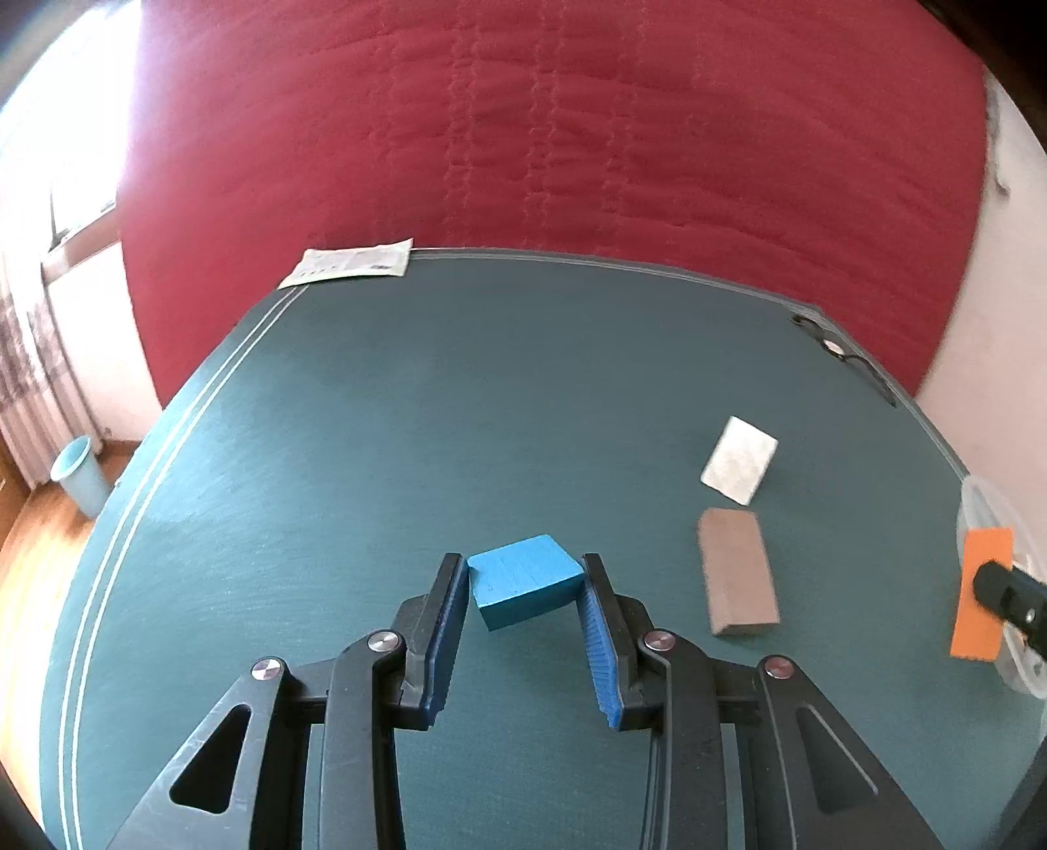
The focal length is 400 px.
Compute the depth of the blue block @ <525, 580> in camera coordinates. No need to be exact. approximately 11 centimeters
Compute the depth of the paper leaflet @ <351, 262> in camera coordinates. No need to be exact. approximately 38 centimeters
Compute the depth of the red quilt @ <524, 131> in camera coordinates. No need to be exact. approximately 37 centimeters
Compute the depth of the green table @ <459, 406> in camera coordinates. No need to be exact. approximately 23 centimeters
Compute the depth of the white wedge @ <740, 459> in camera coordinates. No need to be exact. approximately 19 centimeters
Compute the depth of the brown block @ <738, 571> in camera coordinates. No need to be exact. approximately 15 centimeters
